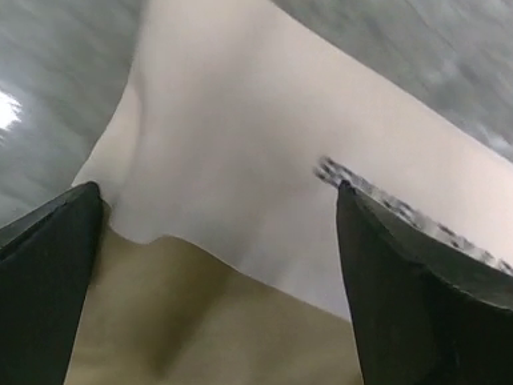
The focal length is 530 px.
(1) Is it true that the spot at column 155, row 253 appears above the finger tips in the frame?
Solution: No.
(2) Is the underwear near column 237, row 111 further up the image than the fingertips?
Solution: Yes.
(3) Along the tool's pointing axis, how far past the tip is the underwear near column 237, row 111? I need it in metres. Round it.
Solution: Close to 0.02 m.
